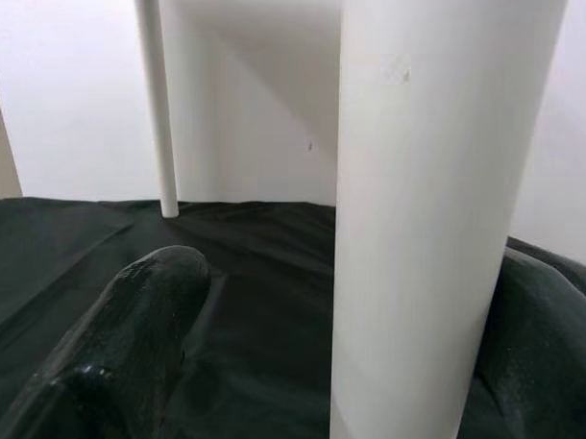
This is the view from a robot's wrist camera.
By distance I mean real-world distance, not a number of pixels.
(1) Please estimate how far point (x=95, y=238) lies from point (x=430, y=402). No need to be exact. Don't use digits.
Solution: five hundred millimetres
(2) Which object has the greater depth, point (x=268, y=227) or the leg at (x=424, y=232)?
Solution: point (x=268, y=227)
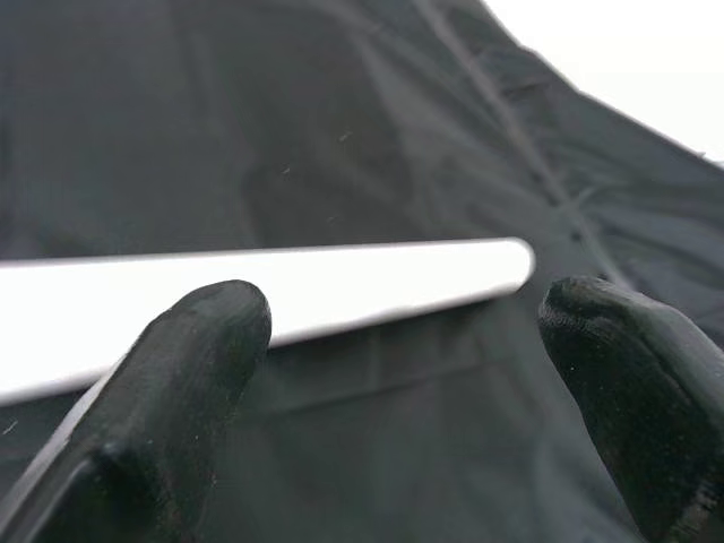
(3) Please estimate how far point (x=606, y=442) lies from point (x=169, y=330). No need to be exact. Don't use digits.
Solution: seventy-three millimetres
